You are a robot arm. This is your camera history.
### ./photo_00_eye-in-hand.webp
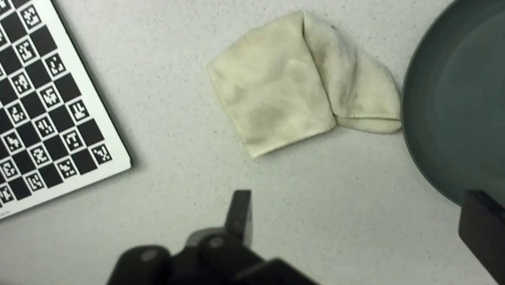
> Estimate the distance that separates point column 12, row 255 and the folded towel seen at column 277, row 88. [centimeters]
Around 53.0cm, point to point.
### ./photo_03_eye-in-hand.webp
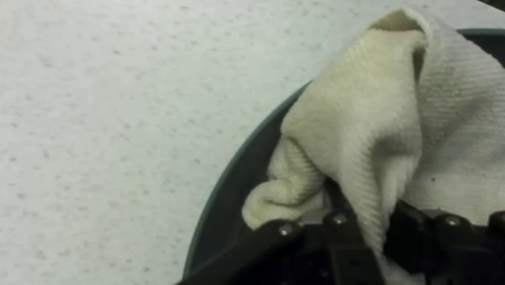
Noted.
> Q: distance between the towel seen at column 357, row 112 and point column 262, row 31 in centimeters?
approx 7.7cm
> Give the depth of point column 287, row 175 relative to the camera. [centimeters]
17.4cm from the camera.
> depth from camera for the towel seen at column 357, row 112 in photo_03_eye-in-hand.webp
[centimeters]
Estimated at 14.6cm.
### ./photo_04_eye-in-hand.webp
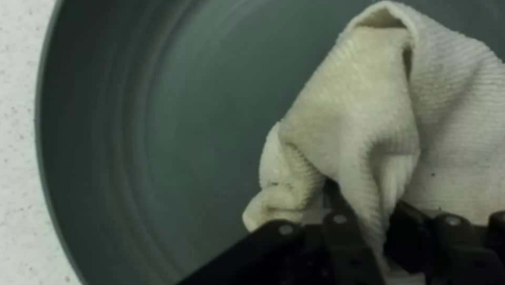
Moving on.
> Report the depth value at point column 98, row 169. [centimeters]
The depth is 19.0cm.
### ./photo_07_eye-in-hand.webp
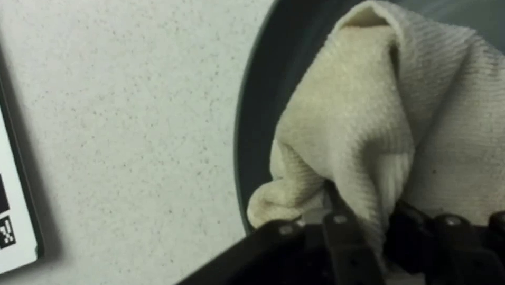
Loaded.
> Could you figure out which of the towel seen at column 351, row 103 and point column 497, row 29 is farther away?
Probably point column 497, row 29.
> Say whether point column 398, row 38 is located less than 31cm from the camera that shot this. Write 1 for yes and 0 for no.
1
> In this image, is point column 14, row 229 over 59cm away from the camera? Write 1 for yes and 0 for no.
0
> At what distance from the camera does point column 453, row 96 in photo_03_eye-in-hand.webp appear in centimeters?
Approximately 15.2cm.
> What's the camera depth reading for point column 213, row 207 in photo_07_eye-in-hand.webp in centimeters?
That's 25.2cm.
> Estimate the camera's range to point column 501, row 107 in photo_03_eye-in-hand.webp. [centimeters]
Roughly 15.6cm from the viewpoint.
